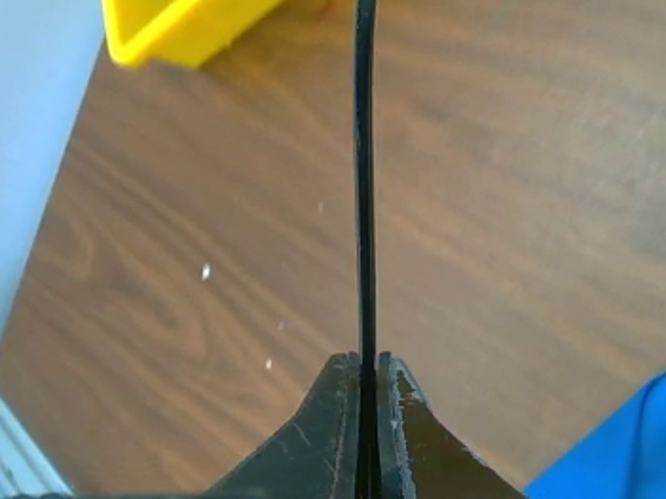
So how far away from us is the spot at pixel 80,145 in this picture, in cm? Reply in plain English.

From the lens, the spot at pixel 80,145 is about 64.4 centimeters away.

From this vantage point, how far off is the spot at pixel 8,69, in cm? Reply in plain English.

Relative to the camera, the spot at pixel 8,69 sits at a depth of 63.2 centimeters.

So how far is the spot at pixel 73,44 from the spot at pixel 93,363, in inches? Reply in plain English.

distance from the spot at pixel 73,44 to the spot at pixel 93,363 is roughly 10.7 inches

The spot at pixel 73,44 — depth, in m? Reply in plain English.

Measured from the camera, the spot at pixel 73,44 is 0.655 meters away.

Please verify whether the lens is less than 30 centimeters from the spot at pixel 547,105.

No.

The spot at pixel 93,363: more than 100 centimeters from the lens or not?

No.

